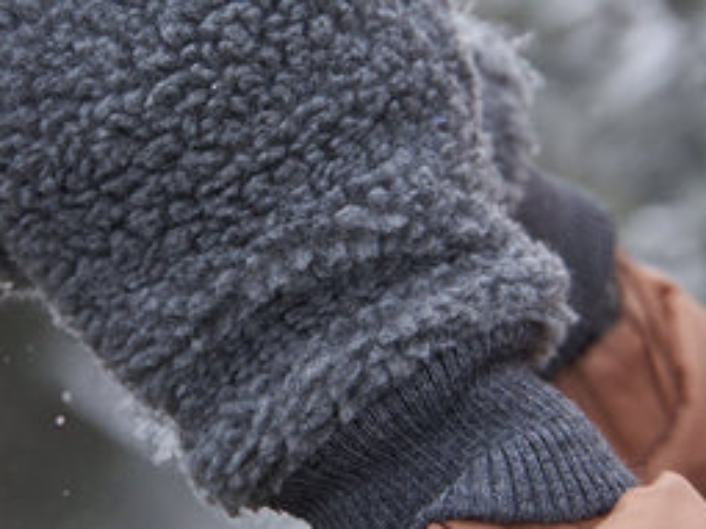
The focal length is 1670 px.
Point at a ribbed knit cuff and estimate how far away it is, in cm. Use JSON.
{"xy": [452, 463], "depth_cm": 42.2}
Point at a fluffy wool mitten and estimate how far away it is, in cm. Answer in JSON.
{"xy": [167, 109], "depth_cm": 41.6}
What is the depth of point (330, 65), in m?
0.423
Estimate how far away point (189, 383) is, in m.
0.430
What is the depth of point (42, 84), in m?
0.417
